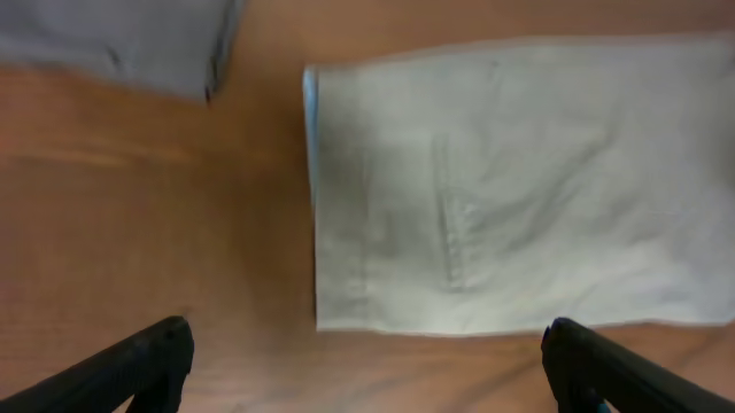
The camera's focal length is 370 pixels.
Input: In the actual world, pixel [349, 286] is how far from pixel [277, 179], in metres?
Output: ~0.107 m
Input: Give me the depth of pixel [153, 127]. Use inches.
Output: 12.1 in from the camera.
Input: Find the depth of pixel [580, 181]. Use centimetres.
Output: 37.5 cm from the camera.
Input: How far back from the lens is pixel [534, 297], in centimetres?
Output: Estimated at 32.9 cm.
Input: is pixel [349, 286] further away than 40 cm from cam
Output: no
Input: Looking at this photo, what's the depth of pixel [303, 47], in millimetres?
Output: 355 mm, roughly.
